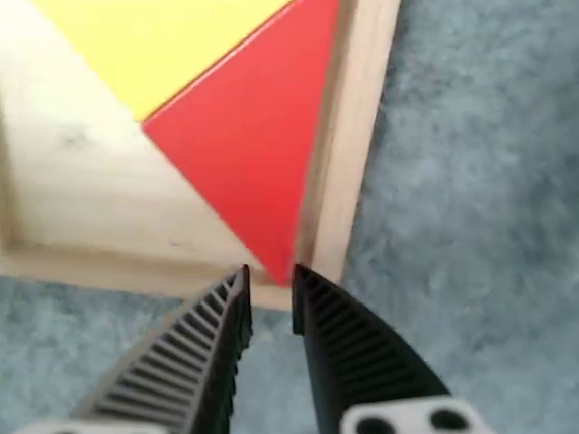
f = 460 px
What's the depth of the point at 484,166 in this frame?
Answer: 5.7 inches
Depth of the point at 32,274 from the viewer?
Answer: 6.3 inches
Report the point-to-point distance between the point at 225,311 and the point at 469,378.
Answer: 5.0 inches
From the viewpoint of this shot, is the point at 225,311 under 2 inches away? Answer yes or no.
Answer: No
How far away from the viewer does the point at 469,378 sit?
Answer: 7.3 inches
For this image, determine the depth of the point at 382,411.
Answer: 2.9 inches
